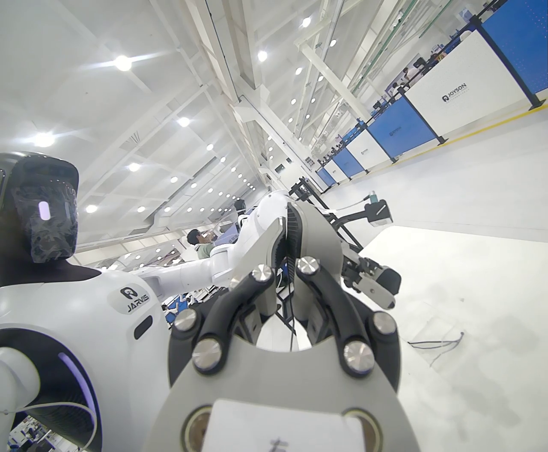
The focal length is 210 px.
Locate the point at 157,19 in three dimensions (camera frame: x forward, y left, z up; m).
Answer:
(2.389, 1.596, 2.553)

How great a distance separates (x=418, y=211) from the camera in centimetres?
236.7

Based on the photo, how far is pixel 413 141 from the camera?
4.030 metres

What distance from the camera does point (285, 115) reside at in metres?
6.479

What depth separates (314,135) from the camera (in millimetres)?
6424

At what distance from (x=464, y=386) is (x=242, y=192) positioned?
683.6cm

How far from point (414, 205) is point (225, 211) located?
5.544 metres

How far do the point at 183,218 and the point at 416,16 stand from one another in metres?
7.890

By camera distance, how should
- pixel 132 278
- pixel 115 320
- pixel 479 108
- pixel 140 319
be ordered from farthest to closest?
pixel 479 108, pixel 132 278, pixel 140 319, pixel 115 320

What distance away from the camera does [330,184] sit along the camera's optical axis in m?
6.666

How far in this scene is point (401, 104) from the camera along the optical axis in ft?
11.648

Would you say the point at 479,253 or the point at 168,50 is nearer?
the point at 479,253

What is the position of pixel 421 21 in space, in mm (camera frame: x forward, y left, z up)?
(3802, -2850, 3978)

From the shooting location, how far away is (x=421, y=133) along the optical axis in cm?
372.4

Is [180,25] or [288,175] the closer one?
[180,25]

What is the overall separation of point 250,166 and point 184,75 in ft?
11.851

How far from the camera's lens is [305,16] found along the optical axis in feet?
12.730

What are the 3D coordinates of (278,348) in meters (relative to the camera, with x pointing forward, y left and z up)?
(2.123, 0.016, -1.383)

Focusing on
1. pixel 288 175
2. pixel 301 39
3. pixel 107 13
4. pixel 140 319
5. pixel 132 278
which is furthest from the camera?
pixel 288 175

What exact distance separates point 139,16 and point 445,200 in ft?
13.668

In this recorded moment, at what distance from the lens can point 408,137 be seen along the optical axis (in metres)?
4.020

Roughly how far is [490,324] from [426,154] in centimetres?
435.8

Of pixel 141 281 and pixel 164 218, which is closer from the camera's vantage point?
pixel 141 281
